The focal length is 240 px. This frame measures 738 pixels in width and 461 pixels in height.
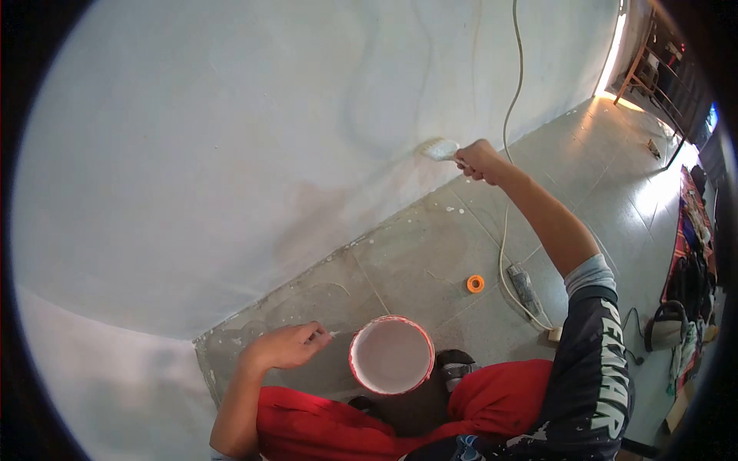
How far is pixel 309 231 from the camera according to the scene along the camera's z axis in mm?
615

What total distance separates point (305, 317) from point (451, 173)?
67.2 centimetres

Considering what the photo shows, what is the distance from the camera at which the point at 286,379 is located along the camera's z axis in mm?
626

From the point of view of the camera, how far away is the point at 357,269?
2.380 ft

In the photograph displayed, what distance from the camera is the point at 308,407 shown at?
0.33 metres

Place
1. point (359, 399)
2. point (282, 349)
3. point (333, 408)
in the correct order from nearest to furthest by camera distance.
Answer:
point (282, 349), point (333, 408), point (359, 399)

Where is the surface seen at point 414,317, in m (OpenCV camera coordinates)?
(0.120, 0.242, 0.642)

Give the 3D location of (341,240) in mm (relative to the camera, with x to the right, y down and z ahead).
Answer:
(-99, 23, 741)

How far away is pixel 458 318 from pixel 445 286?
3.94 inches

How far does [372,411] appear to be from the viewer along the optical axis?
50.9cm

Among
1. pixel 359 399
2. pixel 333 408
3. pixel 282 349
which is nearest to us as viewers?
pixel 282 349

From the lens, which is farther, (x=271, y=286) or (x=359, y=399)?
(x=271, y=286)

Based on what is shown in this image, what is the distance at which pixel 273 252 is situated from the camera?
58.8 cm

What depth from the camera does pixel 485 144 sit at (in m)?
0.39

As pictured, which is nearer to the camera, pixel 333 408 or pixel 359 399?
pixel 333 408

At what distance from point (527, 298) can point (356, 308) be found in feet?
1.71

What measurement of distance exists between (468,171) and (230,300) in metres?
0.78

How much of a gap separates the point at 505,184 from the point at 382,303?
1.568ft

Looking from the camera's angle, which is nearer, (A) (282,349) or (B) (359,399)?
(A) (282,349)

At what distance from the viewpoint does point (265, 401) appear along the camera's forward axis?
0.927 feet

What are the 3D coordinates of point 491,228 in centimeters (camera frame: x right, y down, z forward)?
(38.3, -1.4, 69.6)

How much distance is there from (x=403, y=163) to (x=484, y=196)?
0.35 metres

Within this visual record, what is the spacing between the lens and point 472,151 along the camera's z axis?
1.285ft
